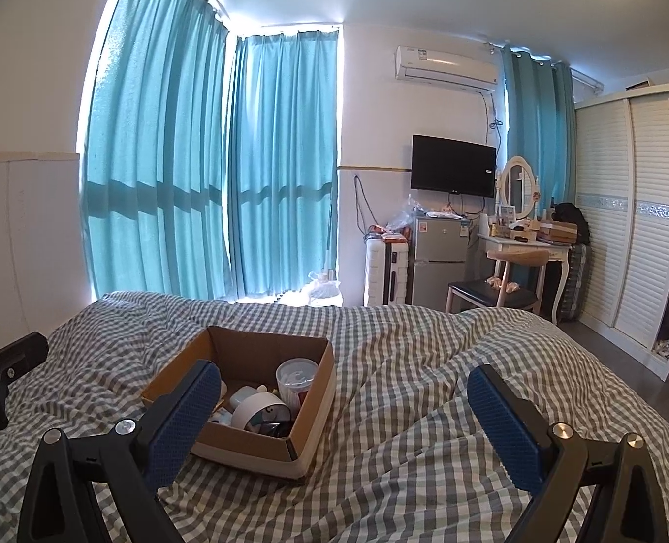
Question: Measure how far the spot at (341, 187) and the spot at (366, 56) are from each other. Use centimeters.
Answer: Roughly 118.2 centimeters

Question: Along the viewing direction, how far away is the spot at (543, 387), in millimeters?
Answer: Roughly 363 millimeters

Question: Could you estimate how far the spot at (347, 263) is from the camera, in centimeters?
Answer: Roughly 250.3 centimeters

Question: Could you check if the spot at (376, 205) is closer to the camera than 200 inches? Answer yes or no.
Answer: Yes

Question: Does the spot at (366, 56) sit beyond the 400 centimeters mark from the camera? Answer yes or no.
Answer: No

